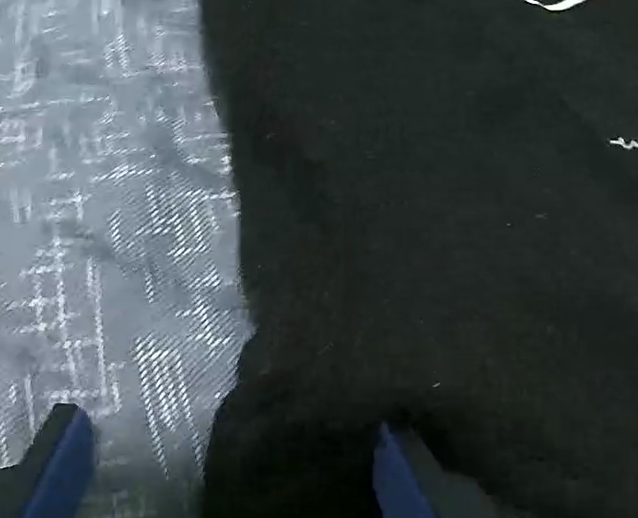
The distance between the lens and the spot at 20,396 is 12.1 cm.
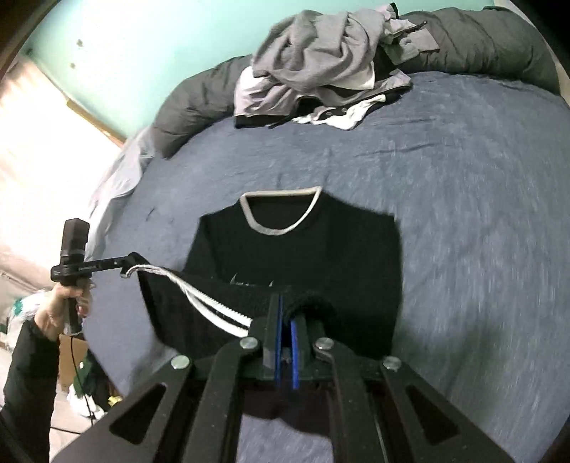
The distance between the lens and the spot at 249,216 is 41.4 cm.
